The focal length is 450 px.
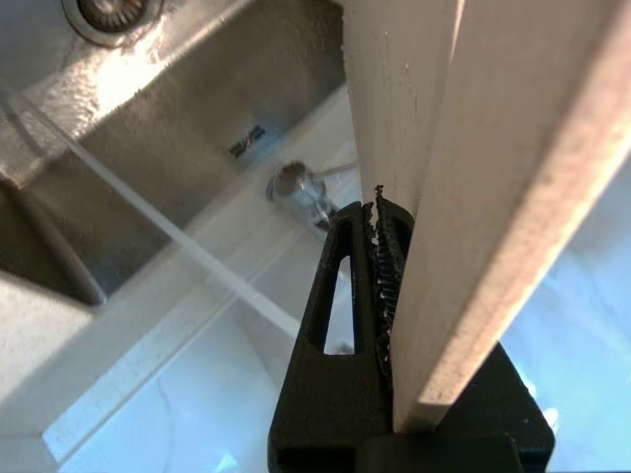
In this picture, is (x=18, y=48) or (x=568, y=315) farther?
(x=568, y=315)

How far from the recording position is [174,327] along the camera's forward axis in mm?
589

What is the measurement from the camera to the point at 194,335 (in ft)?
1.935

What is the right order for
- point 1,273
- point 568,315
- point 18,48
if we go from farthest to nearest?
point 568,315, point 18,48, point 1,273

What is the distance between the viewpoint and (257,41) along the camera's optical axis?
572 millimetres

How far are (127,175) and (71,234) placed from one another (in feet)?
0.296

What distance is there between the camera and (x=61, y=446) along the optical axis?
0.558 metres

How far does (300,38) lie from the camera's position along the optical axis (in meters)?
0.568

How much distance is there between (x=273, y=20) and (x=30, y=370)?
1.602 feet

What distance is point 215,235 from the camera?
1.792ft

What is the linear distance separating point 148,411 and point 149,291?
15.9cm

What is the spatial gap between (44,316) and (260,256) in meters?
0.256

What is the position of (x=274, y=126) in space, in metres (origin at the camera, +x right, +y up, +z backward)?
(-0.049, 0.130, -0.538)

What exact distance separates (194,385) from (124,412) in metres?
0.091

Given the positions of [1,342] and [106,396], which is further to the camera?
[106,396]

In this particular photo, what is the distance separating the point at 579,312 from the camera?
21.45 inches

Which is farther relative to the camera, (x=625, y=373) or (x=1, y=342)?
(x=625, y=373)

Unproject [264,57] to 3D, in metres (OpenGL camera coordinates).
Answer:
(-0.063, 0.223, -0.564)

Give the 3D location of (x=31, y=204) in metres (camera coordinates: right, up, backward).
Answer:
(-0.331, 0.037, -0.539)

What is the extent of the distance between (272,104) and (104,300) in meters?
0.293

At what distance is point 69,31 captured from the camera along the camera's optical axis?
0.479 m

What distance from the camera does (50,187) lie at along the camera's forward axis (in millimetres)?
541

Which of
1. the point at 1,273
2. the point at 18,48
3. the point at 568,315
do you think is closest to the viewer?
the point at 1,273
